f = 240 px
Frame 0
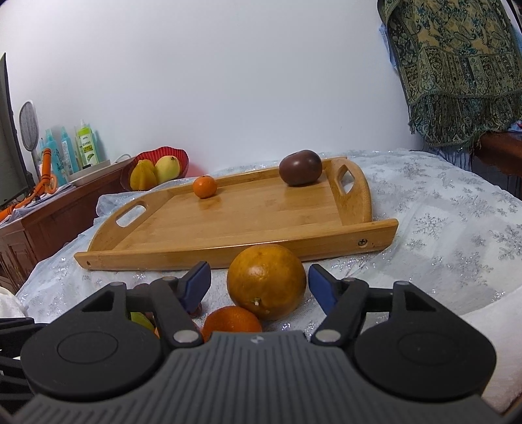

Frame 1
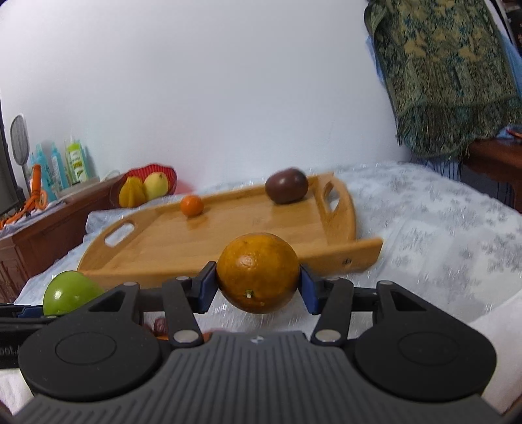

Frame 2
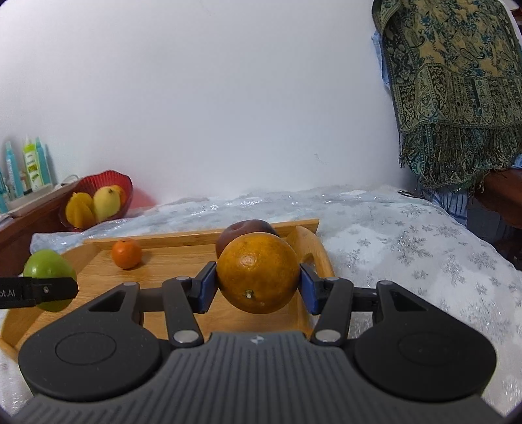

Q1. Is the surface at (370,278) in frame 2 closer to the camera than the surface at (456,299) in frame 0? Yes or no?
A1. no

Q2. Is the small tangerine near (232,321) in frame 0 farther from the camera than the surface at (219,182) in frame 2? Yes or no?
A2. no

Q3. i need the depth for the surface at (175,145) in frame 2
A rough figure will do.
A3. 609 millimetres

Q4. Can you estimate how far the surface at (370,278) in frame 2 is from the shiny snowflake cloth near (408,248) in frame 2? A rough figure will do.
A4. 81 millimetres

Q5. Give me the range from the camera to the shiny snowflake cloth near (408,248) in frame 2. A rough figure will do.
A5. 251 millimetres

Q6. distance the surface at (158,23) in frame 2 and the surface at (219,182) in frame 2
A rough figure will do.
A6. 495 millimetres

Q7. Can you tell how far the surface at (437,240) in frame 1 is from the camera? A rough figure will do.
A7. 194 millimetres

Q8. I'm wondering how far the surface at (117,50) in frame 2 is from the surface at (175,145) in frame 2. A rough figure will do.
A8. 364 millimetres

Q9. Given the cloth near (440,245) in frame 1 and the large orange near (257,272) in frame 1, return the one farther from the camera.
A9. the cloth

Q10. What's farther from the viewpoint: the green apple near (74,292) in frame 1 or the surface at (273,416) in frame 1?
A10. the green apple near (74,292) in frame 1

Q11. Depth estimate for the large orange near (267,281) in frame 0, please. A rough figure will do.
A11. 139 millimetres

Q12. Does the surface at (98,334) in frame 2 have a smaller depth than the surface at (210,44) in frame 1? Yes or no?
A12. yes

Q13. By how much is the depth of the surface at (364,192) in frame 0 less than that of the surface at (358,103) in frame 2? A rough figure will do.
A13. 317 millimetres

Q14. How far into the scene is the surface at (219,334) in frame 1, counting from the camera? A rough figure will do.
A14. 58 millimetres

